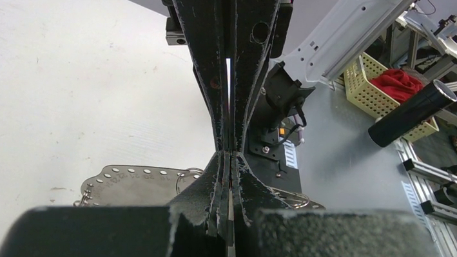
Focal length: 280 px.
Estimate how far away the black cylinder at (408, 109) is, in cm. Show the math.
Actual size: about 6.4 cm
Endpoints: (404, 102), (418, 124)
Apparent size = sqrt((418 - 404)^2 + (124 - 102)^2) = 26 px
Distance from the camera = focal length * actual size / apparent size = 280 * 6.4 / 26 = 68.9 cm
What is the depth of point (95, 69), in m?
0.490
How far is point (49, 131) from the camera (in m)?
0.388
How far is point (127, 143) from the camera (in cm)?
43.1
